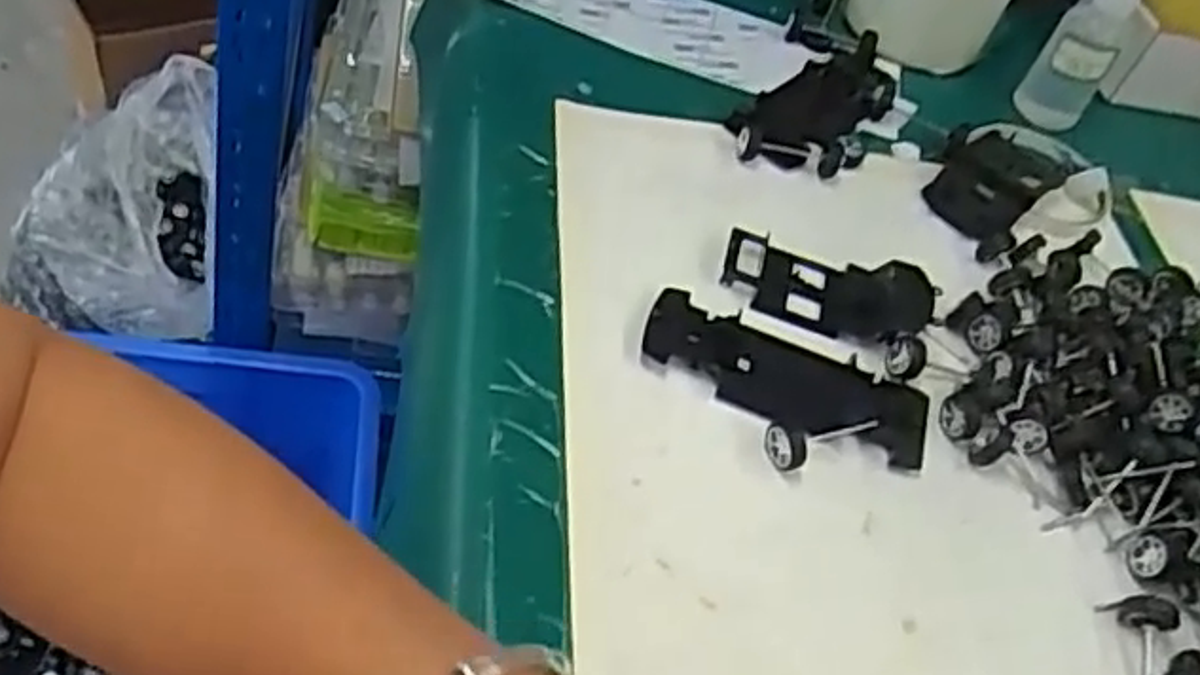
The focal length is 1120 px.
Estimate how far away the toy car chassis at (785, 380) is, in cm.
48.6
